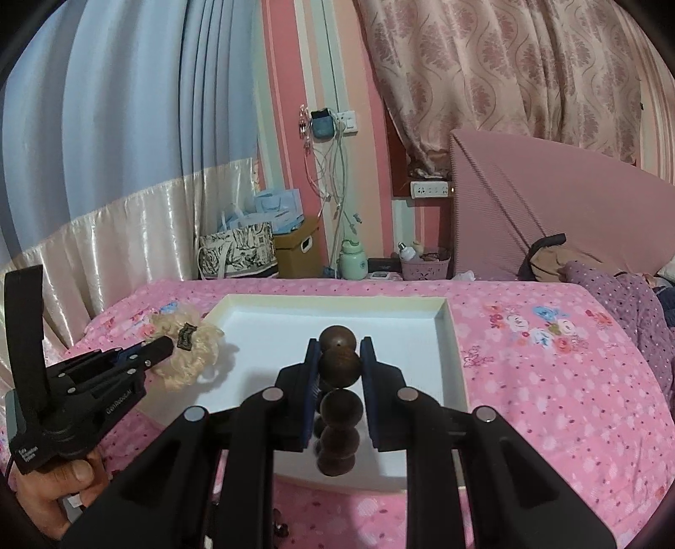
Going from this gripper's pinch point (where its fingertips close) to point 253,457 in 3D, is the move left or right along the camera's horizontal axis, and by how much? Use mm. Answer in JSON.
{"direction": "left", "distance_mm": 21}

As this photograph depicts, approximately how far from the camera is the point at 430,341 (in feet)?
0.97

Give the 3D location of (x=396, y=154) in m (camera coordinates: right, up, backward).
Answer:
(0.219, 0.460, -0.883)

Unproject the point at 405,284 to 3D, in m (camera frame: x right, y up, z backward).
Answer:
(0.107, -0.011, -0.404)

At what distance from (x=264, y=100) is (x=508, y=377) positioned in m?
1.17

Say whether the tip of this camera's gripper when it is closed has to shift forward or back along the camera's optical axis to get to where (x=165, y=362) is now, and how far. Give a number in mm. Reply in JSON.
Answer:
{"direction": "forward", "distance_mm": 48}

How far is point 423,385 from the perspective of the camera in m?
0.24

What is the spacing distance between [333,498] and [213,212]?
883mm

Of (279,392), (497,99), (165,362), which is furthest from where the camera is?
(497,99)

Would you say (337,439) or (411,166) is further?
(411,166)

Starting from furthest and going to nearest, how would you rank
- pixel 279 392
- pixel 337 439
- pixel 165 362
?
pixel 165 362 > pixel 337 439 > pixel 279 392

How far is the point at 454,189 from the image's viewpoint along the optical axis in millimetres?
797

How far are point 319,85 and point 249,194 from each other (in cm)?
55.6

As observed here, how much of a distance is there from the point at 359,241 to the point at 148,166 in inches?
32.91

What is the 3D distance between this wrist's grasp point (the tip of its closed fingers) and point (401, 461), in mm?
133

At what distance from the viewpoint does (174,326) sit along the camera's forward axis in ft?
0.67

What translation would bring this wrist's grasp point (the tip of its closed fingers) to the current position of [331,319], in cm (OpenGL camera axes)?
(-1.1, -2.1, -22.8)

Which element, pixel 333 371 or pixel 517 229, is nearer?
pixel 333 371

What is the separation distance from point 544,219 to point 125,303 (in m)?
1.32

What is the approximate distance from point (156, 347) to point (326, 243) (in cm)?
98.5

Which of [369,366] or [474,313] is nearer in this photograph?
[369,366]

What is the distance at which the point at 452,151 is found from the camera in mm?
760

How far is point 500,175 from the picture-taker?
73.1 cm

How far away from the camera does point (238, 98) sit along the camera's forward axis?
2.656 feet

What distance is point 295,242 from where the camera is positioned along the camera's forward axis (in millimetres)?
878

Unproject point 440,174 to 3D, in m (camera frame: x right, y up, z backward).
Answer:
(0.390, 0.392, -0.882)

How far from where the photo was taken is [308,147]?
3.097ft
